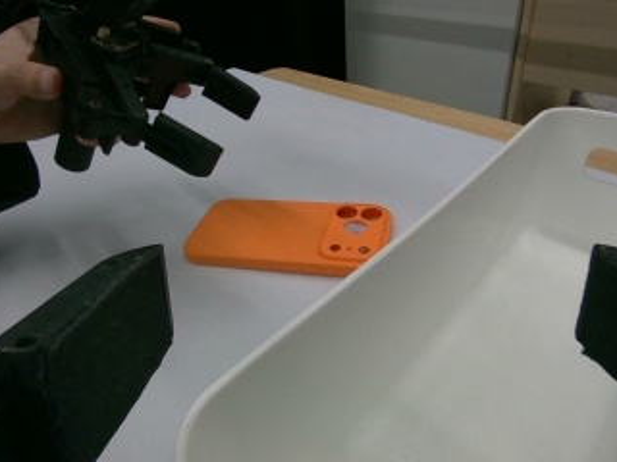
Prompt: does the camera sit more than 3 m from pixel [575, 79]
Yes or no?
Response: no

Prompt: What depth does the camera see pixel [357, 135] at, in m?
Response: 0.463

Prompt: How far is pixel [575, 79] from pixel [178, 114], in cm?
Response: 123.2

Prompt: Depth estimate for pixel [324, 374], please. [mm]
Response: 158

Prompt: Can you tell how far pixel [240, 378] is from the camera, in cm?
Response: 12.4

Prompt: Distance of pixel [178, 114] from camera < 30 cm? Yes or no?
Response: no

